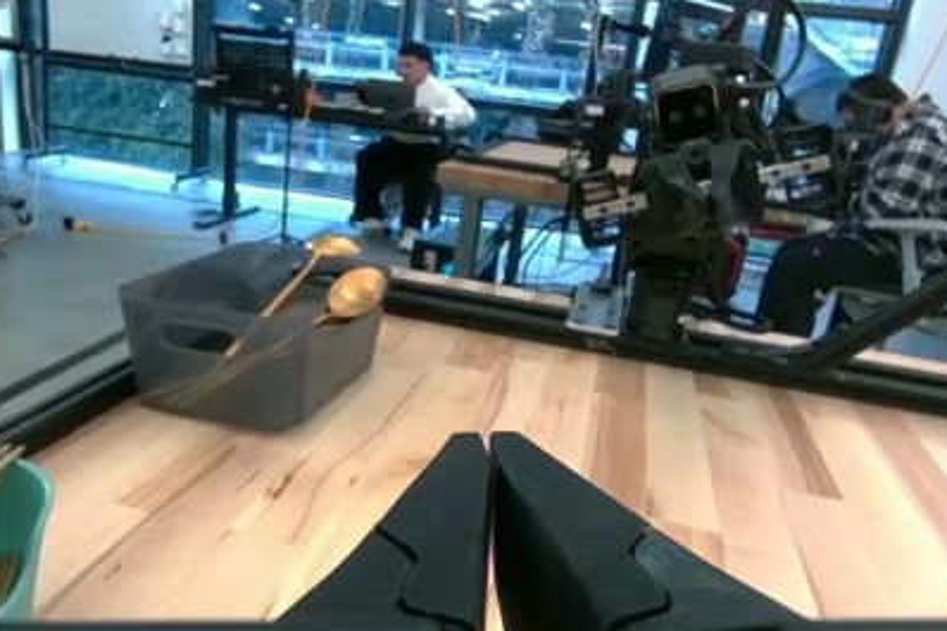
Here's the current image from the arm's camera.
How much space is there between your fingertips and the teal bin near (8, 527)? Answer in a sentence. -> It measures 0.257 m.
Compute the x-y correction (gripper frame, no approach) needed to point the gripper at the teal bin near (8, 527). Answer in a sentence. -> Go 0.168 m left and 0.116 m down.
